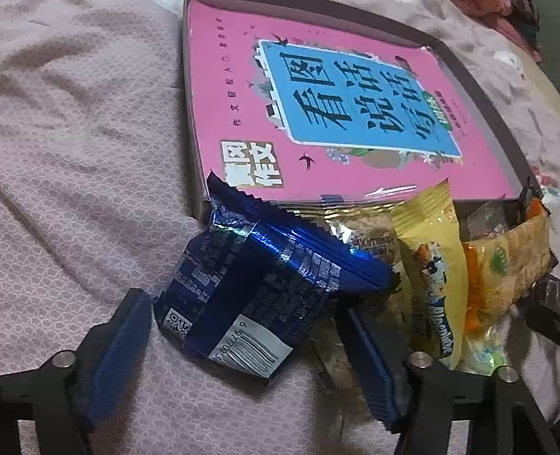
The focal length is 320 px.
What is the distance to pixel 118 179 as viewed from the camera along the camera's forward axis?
0.14 metres

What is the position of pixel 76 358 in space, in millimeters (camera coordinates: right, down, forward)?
(-52, 36, 67)

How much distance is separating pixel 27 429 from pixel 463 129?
1.245 ft

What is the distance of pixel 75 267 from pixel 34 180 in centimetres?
4.6

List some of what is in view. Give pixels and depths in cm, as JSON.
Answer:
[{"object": "mauve bedspread", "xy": [9, 125], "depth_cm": 12.4}, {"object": "blue snack packet", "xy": [258, 296], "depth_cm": 9.9}]

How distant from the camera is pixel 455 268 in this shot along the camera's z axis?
0.11 meters

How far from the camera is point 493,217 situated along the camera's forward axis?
0.580 ft

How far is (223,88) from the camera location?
0.616 feet

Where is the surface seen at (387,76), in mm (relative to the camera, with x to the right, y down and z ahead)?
(103, -138, 264)

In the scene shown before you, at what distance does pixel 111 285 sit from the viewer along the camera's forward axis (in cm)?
10.9

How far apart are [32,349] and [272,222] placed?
106mm

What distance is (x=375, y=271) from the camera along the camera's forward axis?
4.19 inches

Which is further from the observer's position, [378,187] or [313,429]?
[378,187]

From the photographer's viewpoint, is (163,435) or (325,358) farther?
(325,358)

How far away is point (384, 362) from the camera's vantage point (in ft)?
0.26

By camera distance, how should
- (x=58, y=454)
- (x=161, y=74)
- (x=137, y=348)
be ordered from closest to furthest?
(x=58, y=454), (x=137, y=348), (x=161, y=74)

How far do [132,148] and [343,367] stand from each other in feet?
0.48

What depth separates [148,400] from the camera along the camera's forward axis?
10.0cm
